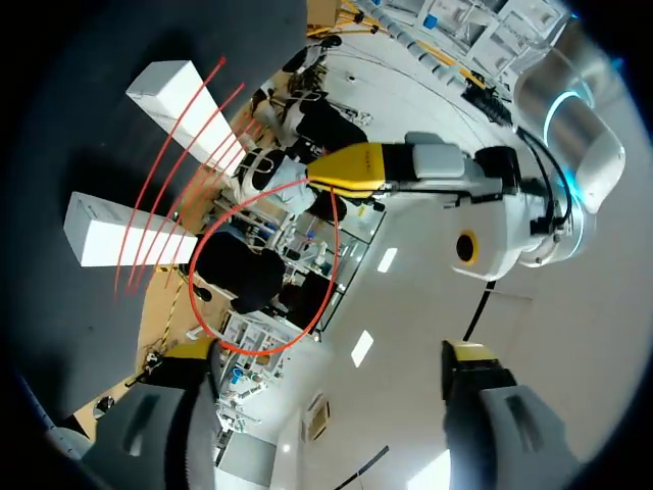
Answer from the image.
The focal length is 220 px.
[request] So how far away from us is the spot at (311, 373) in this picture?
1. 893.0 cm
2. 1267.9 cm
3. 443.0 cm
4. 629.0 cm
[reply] 3
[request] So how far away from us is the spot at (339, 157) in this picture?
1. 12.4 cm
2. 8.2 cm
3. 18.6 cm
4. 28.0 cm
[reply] 1
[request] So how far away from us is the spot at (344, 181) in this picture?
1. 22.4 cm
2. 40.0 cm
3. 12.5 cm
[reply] 3
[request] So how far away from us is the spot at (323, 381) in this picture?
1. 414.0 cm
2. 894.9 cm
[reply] 1
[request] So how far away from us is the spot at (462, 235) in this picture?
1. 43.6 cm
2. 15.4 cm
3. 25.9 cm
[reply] 2
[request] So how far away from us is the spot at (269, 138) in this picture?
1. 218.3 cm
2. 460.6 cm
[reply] 1
